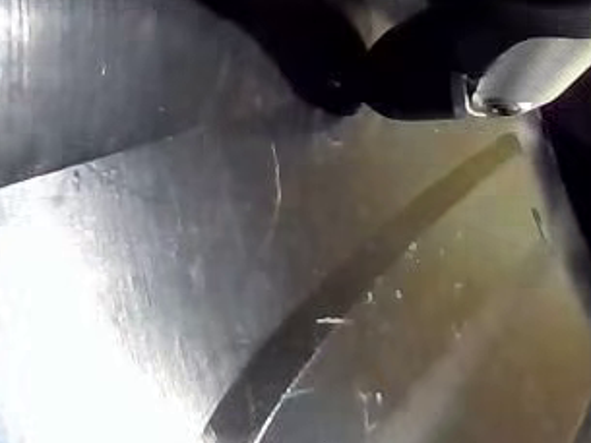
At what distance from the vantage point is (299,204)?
116mm

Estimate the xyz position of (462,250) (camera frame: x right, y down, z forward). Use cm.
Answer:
(4.0, 0.7, 15.1)

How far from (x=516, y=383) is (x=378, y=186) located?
7.5 centimetres

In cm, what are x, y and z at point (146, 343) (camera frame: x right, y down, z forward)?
(-2.2, 1.8, 8.7)

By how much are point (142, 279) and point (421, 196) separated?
7.4cm

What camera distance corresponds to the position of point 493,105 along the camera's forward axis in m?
0.11

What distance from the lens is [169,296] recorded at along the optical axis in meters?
0.09

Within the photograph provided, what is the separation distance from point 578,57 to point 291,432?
7.6 centimetres

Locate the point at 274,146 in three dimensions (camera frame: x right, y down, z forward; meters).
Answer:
(-0.005, -0.016, 0.120)

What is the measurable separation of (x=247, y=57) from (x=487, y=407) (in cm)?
10.3

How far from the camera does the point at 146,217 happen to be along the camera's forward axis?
93mm

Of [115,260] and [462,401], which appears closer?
[115,260]

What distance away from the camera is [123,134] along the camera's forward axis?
0.10 metres

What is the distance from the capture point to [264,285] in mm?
105

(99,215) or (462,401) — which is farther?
(462,401)

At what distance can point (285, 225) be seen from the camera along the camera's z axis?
0.368 ft

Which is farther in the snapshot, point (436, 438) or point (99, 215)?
point (436, 438)

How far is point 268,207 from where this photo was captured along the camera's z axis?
0.11 metres

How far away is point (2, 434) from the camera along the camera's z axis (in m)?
0.07

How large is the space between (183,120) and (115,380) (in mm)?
50

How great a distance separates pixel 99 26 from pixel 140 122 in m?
0.02
